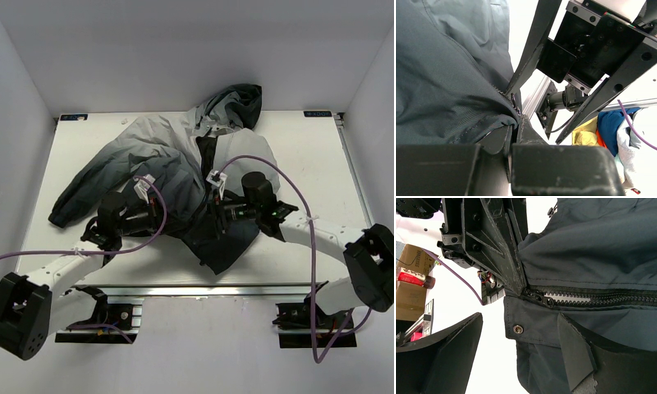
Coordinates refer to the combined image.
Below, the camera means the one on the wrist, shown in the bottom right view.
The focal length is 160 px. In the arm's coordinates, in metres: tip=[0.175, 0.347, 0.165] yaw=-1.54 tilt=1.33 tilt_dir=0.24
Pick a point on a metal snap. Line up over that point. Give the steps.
Metal snap: at (517, 329)
Where the gripper would land: (532, 319)
Gap right in the picture ~ -0.018 m
Gap up in the picture ~ -0.007 m
Picture right, in the arm's axes = (cos(yaw), sin(yaw)) = (cos(-1.54), sin(-1.54)) = (0.031, -1.000)
Picture up, in the arm's axes = (-sin(yaw), cos(yaw)) = (1.000, 0.031)
Move = gap right * picture right + gap up * picture up = -0.018 * (0.031, -1.000) + (-0.007) * (1.000, 0.031) = (-0.008, 0.018) m
Goal = tip + move = (0.175, 0.347) + (-0.008, 0.018) = (0.167, 0.365) m
Distance to move = sqrt((-0.008)**2 + 0.018**2) = 0.01970 m
Lined up before moving (within 0.02 m)? 0.01970 < 0.02, so yes
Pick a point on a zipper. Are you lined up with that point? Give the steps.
Zipper: at (600, 298)
Where the gripper would land: (532, 319)
Gap right in the picture ~ 0.063 m
Gap up in the picture ~ 0.016 m
Picture right, in the arm's axes = (cos(yaw), sin(yaw)) = (cos(-1.54), sin(-1.54)) = (0.031, -1.000)
Picture up, in the arm's axes = (-sin(yaw), cos(yaw)) = (1.000, 0.031)
Move = gap right * picture right + gap up * picture up = 0.063 * (0.031, -1.000) + 0.016 * (1.000, 0.031) = (0.018, -0.063) m
Goal = tip + move = (0.175, 0.347) + (0.018, -0.063) = (0.193, 0.284) m
Distance to move = sqrt(0.018**2 + (-0.063)**2) = 0.066 m
Lined up (within 0.02 m)? 0.066 >= 0.02, so no
